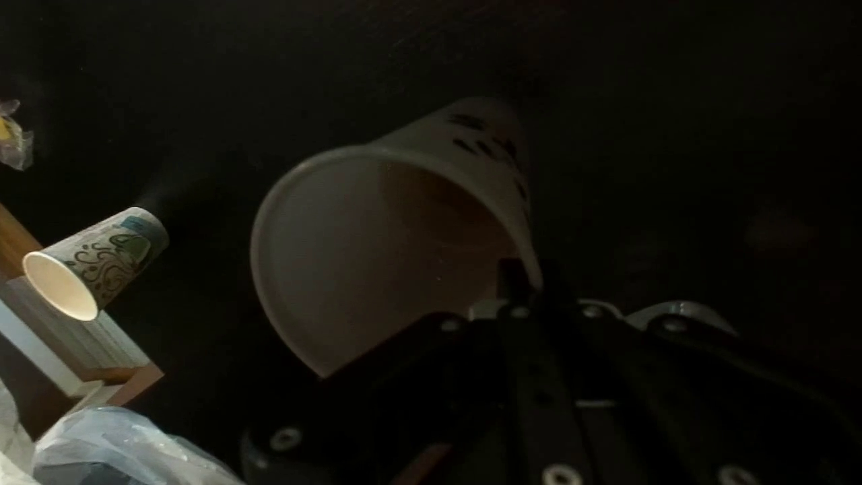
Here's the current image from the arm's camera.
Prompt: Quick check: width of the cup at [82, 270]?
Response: ~7.7 centimetres

